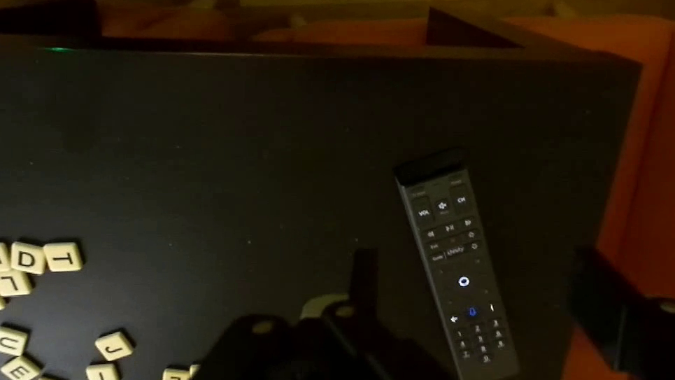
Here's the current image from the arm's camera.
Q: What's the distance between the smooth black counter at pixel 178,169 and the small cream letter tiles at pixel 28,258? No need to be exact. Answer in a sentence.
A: Taking depth into account, the smooth black counter at pixel 178,169 and the small cream letter tiles at pixel 28,258 are 118 mm apart.
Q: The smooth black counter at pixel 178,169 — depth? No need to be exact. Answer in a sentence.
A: The smooth black counter at pixel 178,169 lies at roughly 332 mm from the camera.
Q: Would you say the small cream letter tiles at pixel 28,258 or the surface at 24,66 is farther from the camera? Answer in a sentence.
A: Between the small cream letter tiles at pixel 28,258 and the surface at 24,66, the more distant from the lens is the small cream letter tiles at pixel 28,258.
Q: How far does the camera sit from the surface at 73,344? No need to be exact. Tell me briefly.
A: The surface at 73,344 sits 382 mm from the camera.
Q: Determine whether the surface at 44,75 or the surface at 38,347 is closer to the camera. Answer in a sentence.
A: In this photo, of the surface at 44,75 and the surface at 38,347, the one closer to the camera is the surface at 44,75.
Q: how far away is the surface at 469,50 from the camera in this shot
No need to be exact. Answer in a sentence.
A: Seen from the camera, the surface at 469,50 lies at a depth of 314 mm.
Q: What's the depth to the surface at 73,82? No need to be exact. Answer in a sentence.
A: From where the picture was taken, the surface at 73,82 is about 307 mm away.
